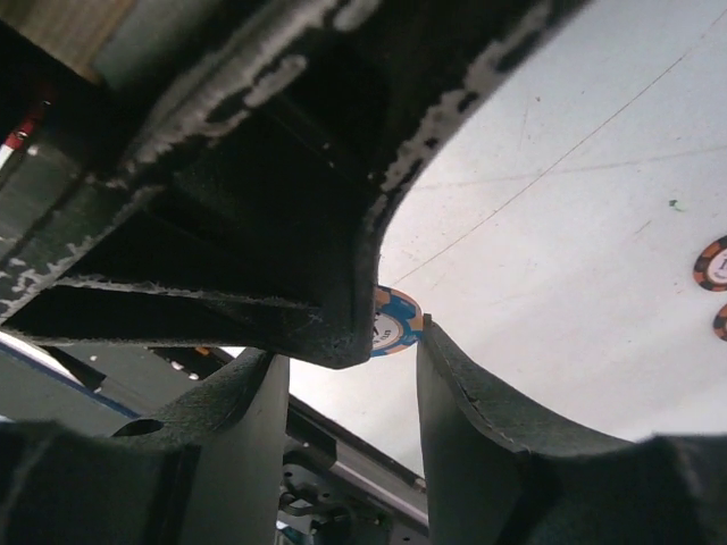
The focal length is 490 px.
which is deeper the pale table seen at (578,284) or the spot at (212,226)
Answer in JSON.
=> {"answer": "pale table seen at (578,284)"}
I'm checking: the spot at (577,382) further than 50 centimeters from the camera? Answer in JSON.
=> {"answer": false}
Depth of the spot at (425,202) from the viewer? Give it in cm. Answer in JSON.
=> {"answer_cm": 25}
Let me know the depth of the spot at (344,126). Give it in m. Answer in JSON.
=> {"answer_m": 0.05}
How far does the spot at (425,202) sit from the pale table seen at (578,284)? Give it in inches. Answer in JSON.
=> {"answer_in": 4}
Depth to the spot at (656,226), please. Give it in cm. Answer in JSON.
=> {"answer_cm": 27}
